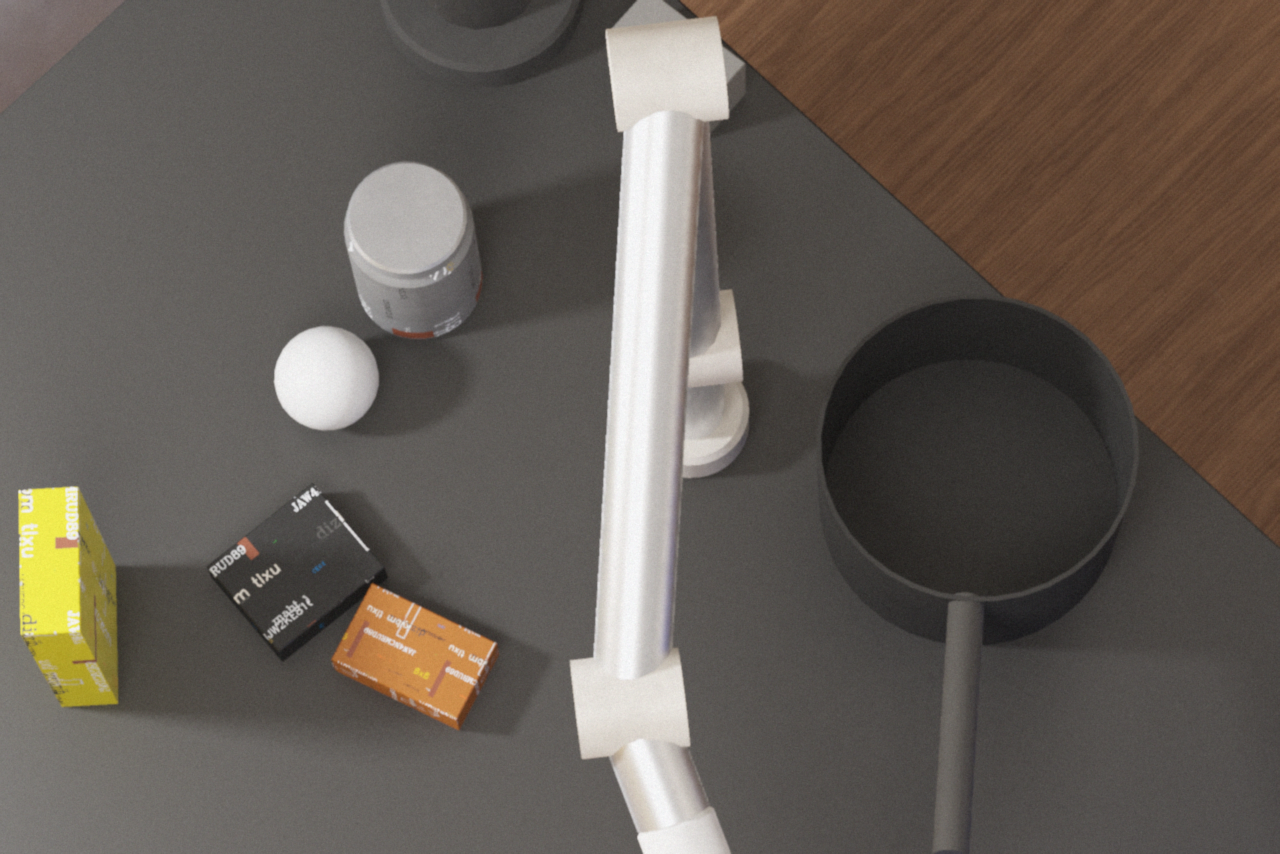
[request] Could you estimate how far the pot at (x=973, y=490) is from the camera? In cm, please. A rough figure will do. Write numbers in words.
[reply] Three hundred four centimetres
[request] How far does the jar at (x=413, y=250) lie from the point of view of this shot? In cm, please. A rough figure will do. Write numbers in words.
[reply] Two hundred ninety-eight centimetres
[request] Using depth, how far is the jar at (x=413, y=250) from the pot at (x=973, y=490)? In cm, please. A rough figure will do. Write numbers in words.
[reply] Thirty-nine centimetres
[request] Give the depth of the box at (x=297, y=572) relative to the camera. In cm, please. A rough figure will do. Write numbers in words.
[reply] Three hundred two centimetres
